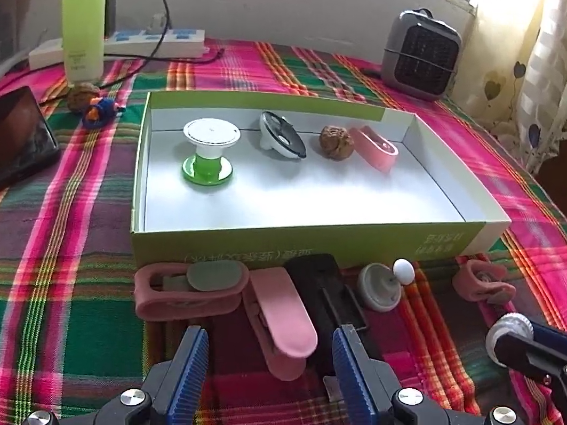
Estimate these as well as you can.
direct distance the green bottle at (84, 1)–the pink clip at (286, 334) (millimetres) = 346
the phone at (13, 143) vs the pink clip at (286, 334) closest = pink clip
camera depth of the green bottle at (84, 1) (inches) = 8
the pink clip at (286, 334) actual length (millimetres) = 47
